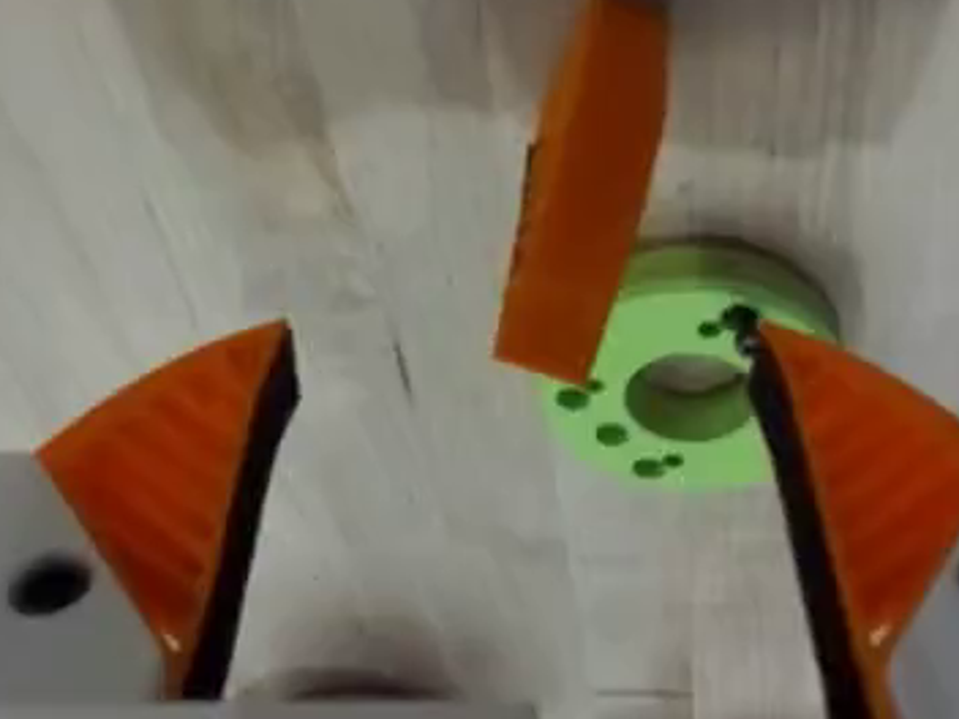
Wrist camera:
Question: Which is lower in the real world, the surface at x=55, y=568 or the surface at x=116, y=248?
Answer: It's the surface at x=116, y=248.

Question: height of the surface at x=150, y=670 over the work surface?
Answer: Its height is 186 millimetres.

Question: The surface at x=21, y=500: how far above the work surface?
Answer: Its height is 168 millimetres.

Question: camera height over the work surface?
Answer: The camera is at 225 millimetres.

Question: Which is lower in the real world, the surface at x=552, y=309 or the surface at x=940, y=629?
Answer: It's the surface at x=552, y=309.

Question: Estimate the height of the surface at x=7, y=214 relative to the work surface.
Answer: Its height is 0 millimetres.

